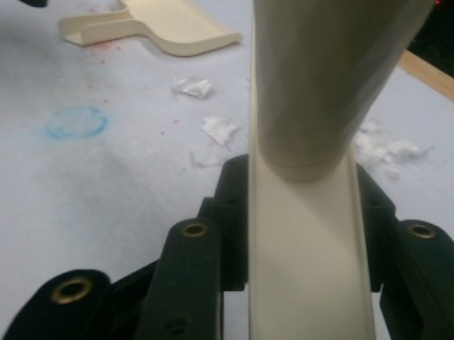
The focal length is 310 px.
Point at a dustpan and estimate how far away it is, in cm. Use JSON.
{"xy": [171, 22], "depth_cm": 41.2}
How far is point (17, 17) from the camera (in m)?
0.364
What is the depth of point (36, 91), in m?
0.295
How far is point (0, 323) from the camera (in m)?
0.174
